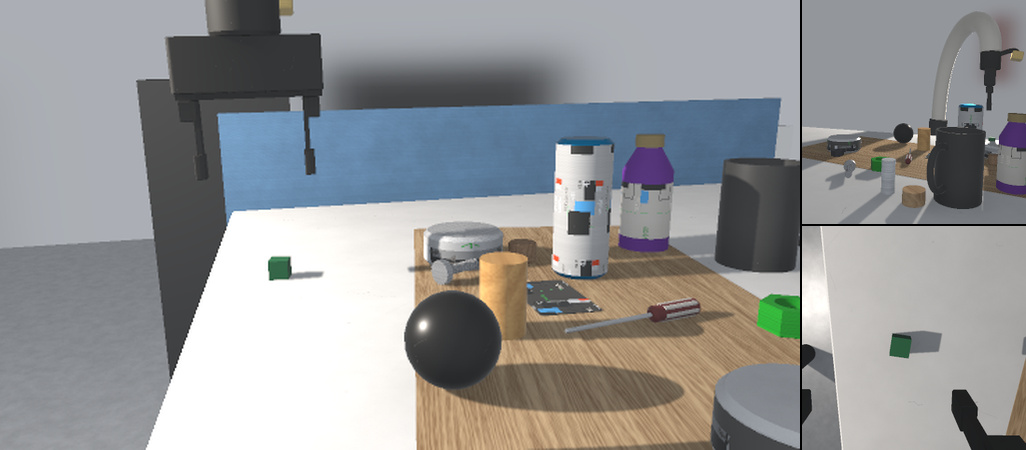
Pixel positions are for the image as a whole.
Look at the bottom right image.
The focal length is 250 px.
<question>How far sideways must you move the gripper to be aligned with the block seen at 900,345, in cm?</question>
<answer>Right: 1.3 cm</answer>
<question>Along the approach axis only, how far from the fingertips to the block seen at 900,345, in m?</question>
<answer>0.087 m</answer>
